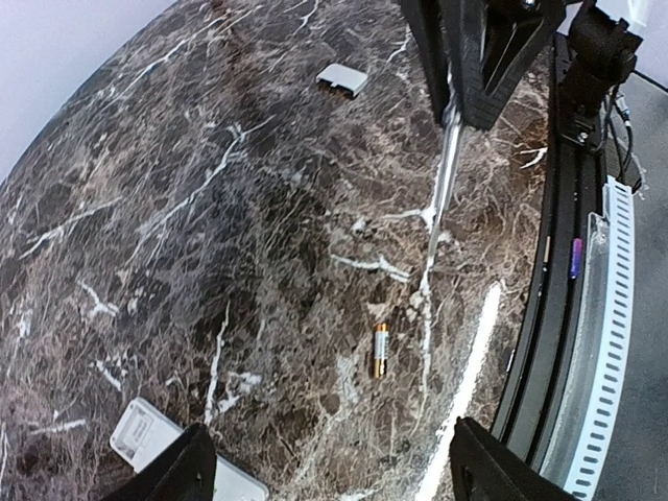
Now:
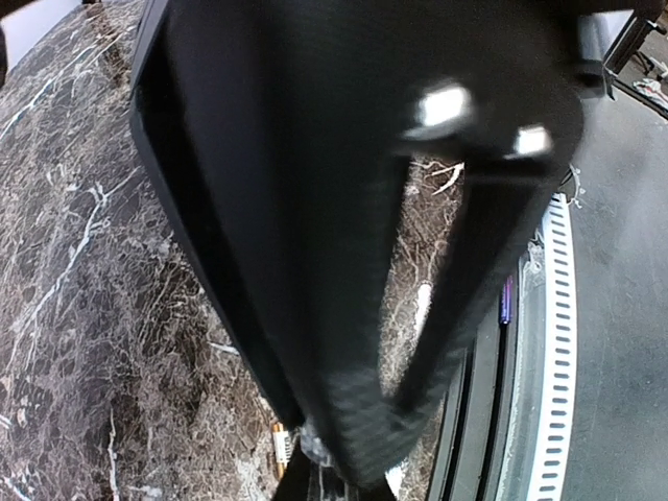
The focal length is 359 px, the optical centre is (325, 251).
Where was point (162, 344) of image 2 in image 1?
[287, 251]
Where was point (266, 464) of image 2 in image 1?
[364, 362]
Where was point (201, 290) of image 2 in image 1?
[327, 212]
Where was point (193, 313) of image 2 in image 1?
[318, 229]
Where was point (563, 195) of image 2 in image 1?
[629, 187]
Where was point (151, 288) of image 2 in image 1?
[282, 207]
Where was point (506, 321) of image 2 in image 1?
[574, 276]
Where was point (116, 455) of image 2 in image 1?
[224, 343]
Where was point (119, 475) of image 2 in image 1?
[222, 361]
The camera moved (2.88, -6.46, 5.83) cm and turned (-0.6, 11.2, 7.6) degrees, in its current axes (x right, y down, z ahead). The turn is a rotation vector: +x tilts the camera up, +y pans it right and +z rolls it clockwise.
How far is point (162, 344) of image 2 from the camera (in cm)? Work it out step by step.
Match in image 1: (287, 251)
Lens distortion: too large to triangulate
Depth ≈ 24.5 cm
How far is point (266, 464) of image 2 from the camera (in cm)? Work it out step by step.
Match in image 1: (364, 362)
Lens distortion: too large to triangulate
Depth ≈ 21.6 cm
